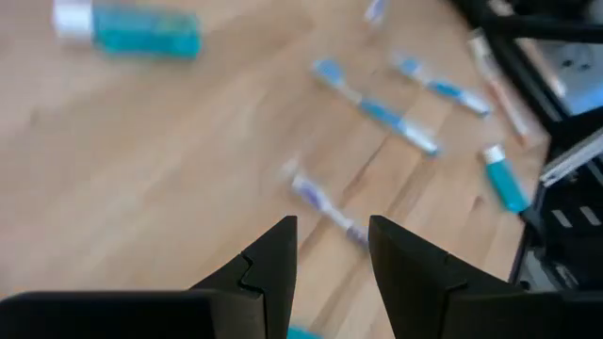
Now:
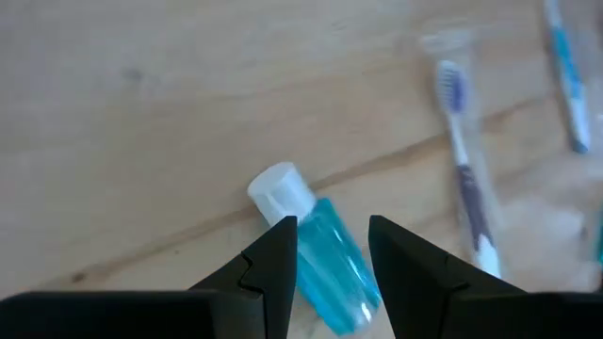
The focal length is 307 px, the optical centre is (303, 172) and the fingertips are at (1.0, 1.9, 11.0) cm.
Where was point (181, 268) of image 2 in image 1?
out of view
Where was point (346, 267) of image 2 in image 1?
out of view
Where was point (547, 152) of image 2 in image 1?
[411, 171]
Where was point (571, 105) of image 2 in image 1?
[407, 135]
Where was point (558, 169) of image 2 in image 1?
[427, 175]
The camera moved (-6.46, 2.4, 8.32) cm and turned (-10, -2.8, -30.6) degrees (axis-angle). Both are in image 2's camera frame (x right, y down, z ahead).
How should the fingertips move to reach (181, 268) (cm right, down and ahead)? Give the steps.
Match in image 1: out of view, so can't triangulate
Depth ≈ 12.5 cm
Right of the camera = (x − centre x) × depth / focal length = (181 − 303) × 12.5 / 307 = -5.0 cm
Down from the camera = (y − centre y) × depth / focal length = (268 − 172) × 12.5 / 307 = 3.9 cm
From the fingertips = (right, down, depth) − fingertips = (-5.0, 3.9, 12.5) − (1.0, 1.9, 11.0) = (-6.0, 2.0, 1.5) cm
Would the fingertips close on that exact spot? no
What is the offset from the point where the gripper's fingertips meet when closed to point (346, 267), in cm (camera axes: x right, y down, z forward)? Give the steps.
Match in image 1: out of view, so can't triangulate
Depth ≈ 14.3 cm
Right of the camera = (x − centre x) × depth / focal length = (346 − 303) × 14.3 / 307 = 2.0 cm
Down from the camera = (y − centre y) × depth / focal length = (267 − 172) × 14.3 / 307 = 4.4 cm
From the fingertips = (right, down, depth) − fingertips = (2.0, 4.4, 14.3) − (1.0, 1.9, 11.0) = (1.0, 2.5, 3.3) cm
Would the fingertips close on that exact spot? no
